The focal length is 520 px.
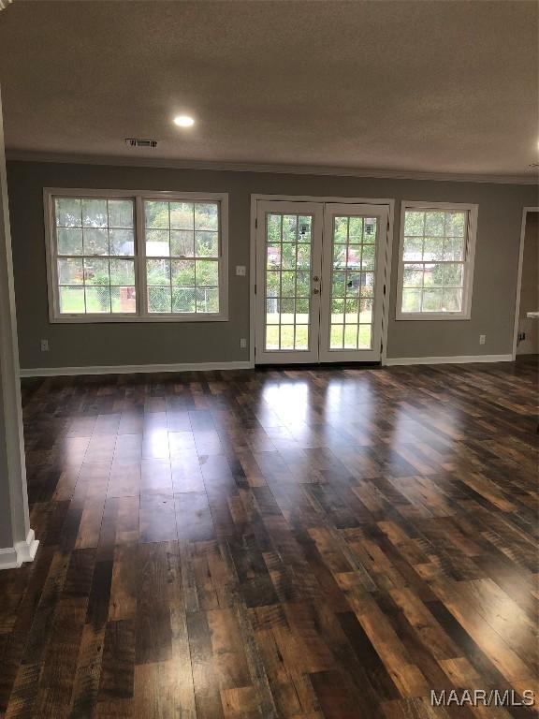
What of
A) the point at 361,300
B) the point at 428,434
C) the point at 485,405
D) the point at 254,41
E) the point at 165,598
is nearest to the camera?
the point at 165,598

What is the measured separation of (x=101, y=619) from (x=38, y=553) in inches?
25.4

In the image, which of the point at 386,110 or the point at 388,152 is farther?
the point at 388,152

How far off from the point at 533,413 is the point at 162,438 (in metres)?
3.42

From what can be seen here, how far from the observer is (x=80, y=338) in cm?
624

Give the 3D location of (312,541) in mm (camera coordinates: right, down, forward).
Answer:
(217, 929, 2635)

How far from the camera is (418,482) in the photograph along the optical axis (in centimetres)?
333

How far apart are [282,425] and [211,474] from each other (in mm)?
1165

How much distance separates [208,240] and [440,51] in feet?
13.3

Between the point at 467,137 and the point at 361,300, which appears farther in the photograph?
the point at 361,300

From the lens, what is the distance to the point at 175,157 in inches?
234

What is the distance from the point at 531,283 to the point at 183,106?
621cm

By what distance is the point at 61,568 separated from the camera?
93.8 inches

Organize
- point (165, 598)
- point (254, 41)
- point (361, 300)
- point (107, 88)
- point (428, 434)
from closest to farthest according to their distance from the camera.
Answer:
1. point (165, 598)
2. point (254, 41)
3. point (107, 88)
4. point (428, 434)
5. point (361, 300)

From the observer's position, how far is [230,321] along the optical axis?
661cm

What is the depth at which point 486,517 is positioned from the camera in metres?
2.89

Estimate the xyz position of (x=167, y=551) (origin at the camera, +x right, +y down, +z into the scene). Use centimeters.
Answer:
(-50, 94, 252)

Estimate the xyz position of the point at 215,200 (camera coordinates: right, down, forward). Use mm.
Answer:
(-662, -1950, 6348)

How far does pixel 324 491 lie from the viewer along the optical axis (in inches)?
126

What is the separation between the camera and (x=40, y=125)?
176 inches

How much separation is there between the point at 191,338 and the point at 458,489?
13.4 ft

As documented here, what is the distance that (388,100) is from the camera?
3.61 m

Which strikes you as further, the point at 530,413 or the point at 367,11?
the point at 530,413
